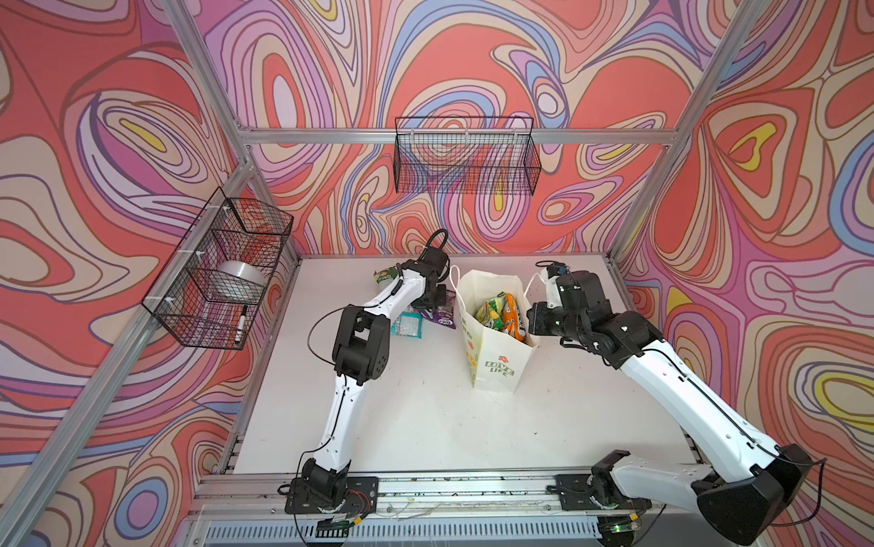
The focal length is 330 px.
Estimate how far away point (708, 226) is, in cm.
83.4
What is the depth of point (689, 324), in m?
0.90
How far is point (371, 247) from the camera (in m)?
1.25
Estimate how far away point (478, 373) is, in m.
0.85
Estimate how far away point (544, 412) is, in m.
0.90
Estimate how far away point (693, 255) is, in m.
0.88
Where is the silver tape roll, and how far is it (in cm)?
(243, 273), 74.7 cm
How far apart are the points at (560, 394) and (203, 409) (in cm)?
89.5
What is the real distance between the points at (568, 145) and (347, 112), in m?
0.64
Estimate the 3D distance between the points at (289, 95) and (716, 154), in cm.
108.0
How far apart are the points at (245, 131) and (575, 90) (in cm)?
88.0
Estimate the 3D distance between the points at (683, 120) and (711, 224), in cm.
30.7
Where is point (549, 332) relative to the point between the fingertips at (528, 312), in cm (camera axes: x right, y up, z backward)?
1.7, -3.2, 9.8
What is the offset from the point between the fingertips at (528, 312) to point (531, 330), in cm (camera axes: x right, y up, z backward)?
-2.0, -2.8, 10.2
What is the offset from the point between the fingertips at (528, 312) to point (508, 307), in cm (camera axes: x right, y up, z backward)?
-2.4, 0.8, -10.7
